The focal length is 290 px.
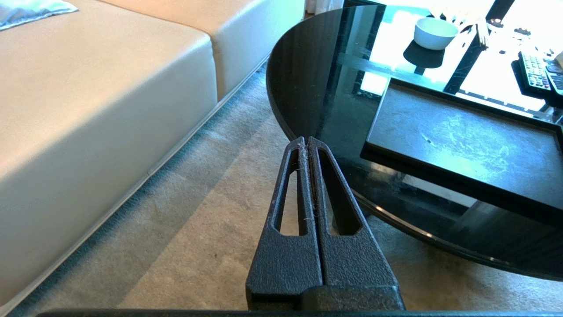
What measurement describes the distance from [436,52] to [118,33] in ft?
2.95

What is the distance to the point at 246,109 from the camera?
4.255 feet

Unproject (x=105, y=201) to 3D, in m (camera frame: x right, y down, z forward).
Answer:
(-0.440, 0.090, 0.717)

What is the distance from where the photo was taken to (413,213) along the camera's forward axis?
445mm

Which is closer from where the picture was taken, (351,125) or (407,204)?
(407,204)

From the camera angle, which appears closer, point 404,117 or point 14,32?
point 404,117

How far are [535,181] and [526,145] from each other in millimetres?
97

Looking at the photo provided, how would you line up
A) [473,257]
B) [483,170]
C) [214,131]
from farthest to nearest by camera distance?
[214,131]
[483,170]
[473,257]

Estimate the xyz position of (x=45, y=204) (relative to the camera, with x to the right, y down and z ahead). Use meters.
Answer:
(-0.464, 0.075, 0.565)

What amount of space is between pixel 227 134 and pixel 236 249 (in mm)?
511

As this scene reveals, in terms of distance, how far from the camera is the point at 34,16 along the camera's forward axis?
2.609ft

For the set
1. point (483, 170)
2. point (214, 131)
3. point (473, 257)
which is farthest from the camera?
point (214, 131)

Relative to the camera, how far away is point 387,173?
1.630ft

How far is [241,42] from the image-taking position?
105.4 cm

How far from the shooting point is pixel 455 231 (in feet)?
1.40

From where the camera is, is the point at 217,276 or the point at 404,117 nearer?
the point at 404,117

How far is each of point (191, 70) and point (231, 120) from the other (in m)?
0.41

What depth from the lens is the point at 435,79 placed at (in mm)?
711

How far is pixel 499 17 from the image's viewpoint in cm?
101.4

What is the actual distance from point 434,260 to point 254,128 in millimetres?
808

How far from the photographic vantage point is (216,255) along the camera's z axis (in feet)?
2.75

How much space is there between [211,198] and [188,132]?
238 mm

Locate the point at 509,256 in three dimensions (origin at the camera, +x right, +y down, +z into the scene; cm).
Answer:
(32.4, 12.8, 40.4)
